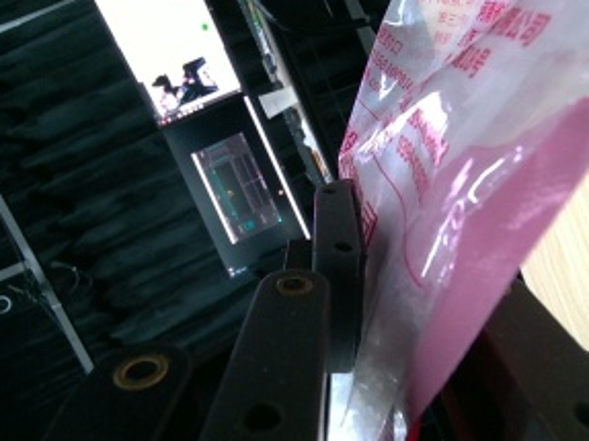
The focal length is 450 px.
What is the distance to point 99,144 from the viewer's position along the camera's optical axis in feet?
8.464

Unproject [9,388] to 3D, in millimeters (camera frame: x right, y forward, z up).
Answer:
(-1673, 2806, -996)

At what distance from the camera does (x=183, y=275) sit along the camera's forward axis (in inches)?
103.88

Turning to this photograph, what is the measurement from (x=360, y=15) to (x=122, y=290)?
6.862ft

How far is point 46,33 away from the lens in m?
2.533

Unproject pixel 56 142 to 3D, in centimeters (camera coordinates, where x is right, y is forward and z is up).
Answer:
(-130.5, 260.2, 43.2)

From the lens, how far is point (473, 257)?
6.0 centimetres

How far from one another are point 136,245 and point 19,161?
78.2 cm

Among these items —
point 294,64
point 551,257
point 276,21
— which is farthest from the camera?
point 294,64

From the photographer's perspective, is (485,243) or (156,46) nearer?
(485,243)

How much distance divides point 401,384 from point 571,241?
0.410m

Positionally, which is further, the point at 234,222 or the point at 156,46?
the point at 234,222

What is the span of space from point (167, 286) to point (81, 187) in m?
0.729

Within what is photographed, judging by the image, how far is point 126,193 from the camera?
102.56 inches

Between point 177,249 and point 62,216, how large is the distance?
66.6cm

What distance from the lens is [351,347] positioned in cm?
8.7

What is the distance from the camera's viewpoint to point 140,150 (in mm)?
2561

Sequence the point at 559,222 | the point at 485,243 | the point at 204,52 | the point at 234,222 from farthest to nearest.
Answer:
the point at 234,222 → the point at 204,52 → the point at 559,222 → the point at 485,243

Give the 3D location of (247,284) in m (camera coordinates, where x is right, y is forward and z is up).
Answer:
(-0.261, 2.596, -0.365)

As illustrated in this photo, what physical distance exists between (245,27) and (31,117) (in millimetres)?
1495

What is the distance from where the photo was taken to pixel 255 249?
2.012 meters

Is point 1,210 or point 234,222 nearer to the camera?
point 234,222

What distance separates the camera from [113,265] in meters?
2.673
